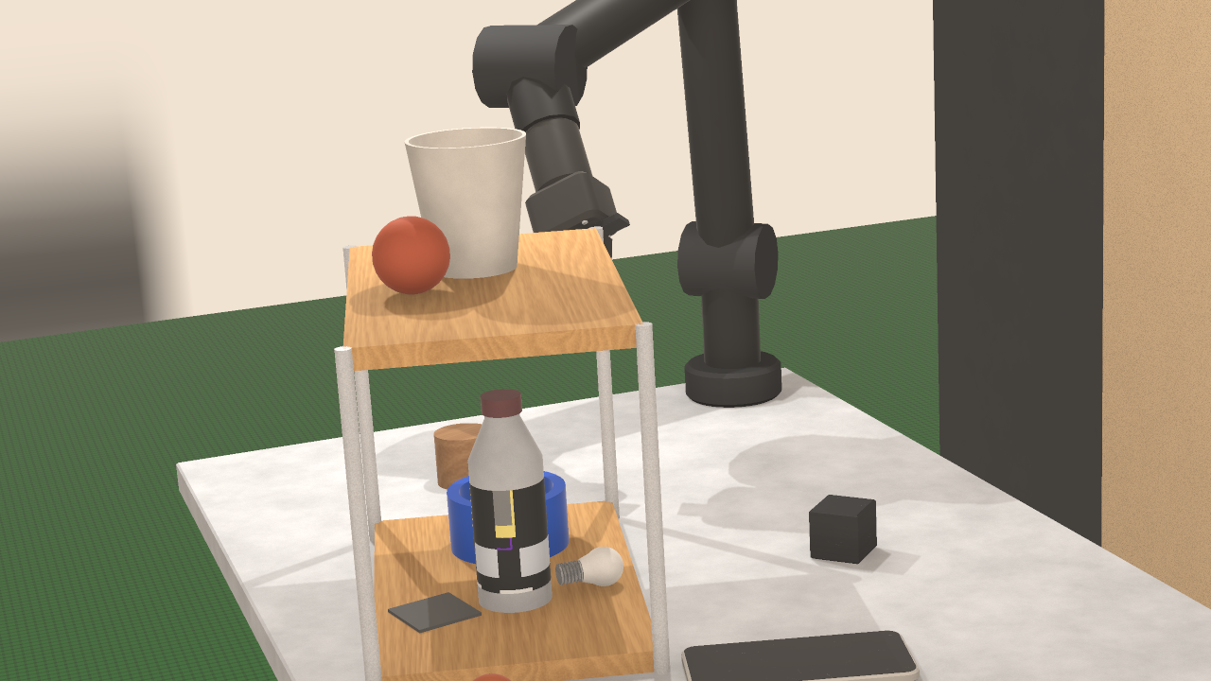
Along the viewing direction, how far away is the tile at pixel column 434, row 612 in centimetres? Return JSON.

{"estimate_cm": 154}

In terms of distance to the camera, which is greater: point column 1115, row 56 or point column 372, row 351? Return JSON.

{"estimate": "point column 1115, row 56"}

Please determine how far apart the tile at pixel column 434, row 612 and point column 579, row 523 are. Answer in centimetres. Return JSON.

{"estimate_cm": 21}

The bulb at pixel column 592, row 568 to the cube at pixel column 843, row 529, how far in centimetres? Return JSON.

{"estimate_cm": 21}

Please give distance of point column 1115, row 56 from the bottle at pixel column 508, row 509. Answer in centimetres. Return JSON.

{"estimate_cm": 134}

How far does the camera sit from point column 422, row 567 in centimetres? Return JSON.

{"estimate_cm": 164}

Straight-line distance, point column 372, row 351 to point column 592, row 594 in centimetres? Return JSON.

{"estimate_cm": 30}

